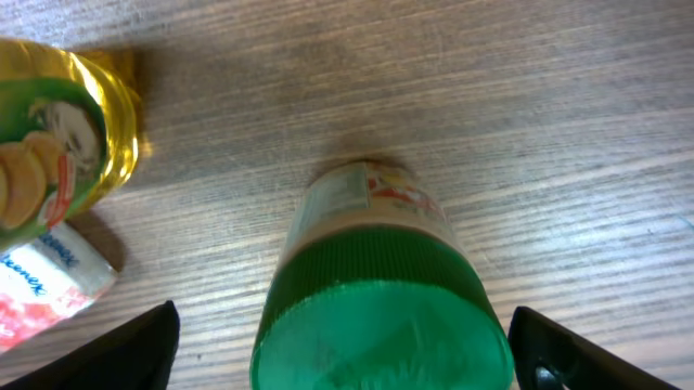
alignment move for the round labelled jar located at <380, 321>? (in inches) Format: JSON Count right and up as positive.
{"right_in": 0.3, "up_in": 0.6}
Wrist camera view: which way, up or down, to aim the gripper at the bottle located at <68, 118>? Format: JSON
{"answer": "up"}
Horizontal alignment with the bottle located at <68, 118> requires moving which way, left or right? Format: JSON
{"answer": "left"}
